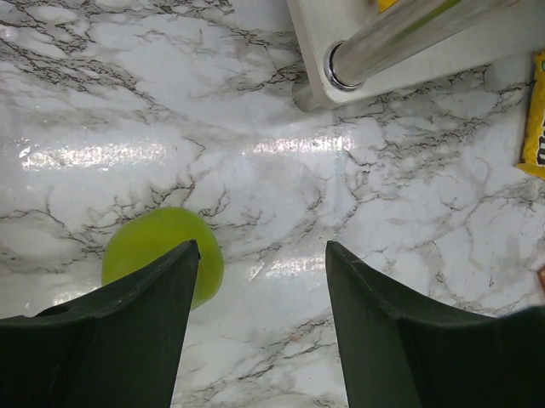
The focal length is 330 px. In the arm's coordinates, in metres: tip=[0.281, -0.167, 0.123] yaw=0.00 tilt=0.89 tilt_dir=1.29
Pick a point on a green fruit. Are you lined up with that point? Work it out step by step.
Green fruit: at (152, 234)
Spot straight below the gripper: (220, 228)
Gap right in the image ≈ -0.048 m
Gap up in the image ≈ 0.003 m
Image right, in the arm's axes = (cos(yaw), sin(yaw)) = (cos(0.00), sin(0.00)) = (1.000, 0.000)
Image up, in the arm's axes = (-sin(yaw), cos(yaw)) = (0.000, 1.000)
Move = gap right × image right + gap up × image up = -0.048 × (1.000, 0.000) + 0.003 × (0.000, 1.000) = (-0.048, 0.003) m
Target = tip + move = (0.281, -0.167) + (-0.048, 0.003) = (0.233, -0.164) m
Distance to move = √((-0.048)² + 0.003²) = 0.048 m
Lined up (within 0.02 m)? 0.048 ≥ 0.02, so no
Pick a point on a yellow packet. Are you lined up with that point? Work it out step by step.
Yellow packet: at (530, 166)
Spot straight below the gripper: (220, 228)
Gap right in the image ≈ 0.311 m
Gap up in the image ≈ 0.053 m
Image right, in the arm's axes = (cos(yaw), sin(yaw)) = (cos(0.00), sin(0.00)) = (1.000, 0.000)
Image up, in the arm's axes = (-sin(yaw), cos(yaw)) = (0.000, 1.000)
Move = gap right × image right + gap up × image up = 0.311 × (1.000, 0.000) + 0.053 × (0.000, 1.000) = (0.311, 0.053) m
Target = tip + move = (0.281, -0.167) + (0.311, 0.053) = (0.592, -0.114) m
Distance to move = √(0.311² + 0.053²) = 0.315 m
Lined up (within 0.02 m)? 0.315 ≥ 0.02, so no
